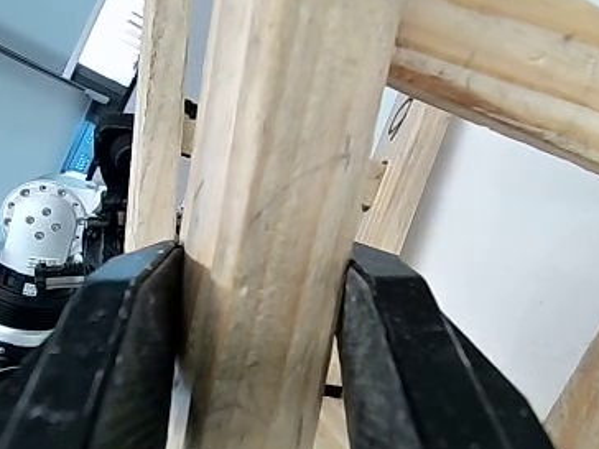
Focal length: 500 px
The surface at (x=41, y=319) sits 13.5 in from the camera.
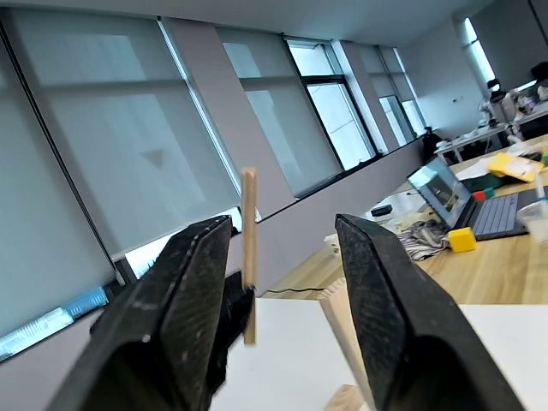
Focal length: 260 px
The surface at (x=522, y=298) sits 17.8 in from the camera.
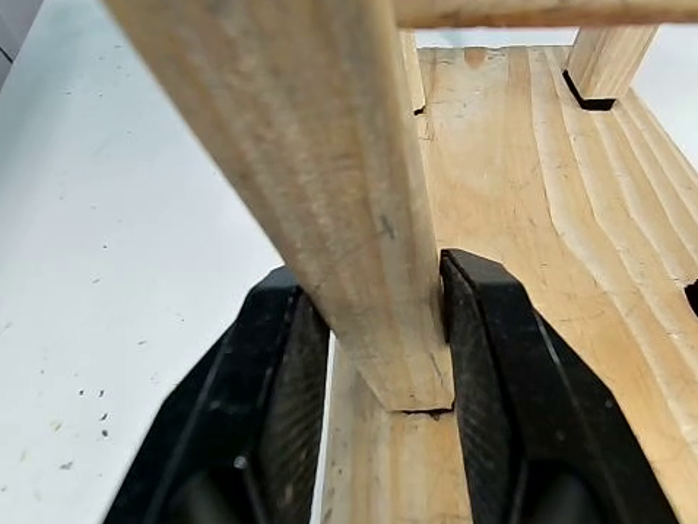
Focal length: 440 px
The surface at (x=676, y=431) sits 4.2 in from the camera.
